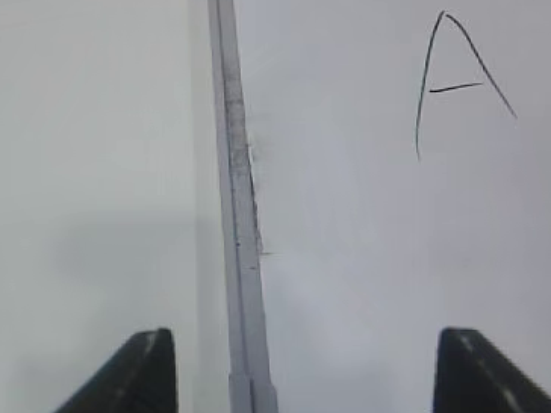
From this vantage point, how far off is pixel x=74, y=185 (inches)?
17.0 in

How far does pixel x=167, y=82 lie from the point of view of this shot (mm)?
482 mm

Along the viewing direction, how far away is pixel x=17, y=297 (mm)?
386 mm

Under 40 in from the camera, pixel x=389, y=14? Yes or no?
Yes

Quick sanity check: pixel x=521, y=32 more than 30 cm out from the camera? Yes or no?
Yes

